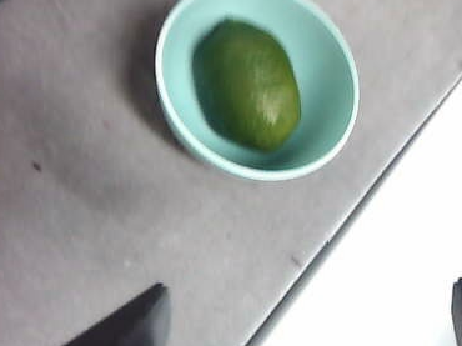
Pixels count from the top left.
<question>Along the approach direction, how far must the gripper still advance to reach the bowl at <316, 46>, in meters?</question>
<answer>around 0.260 m</answer>
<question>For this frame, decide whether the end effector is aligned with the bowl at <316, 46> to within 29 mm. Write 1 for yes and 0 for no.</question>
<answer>1</answer>
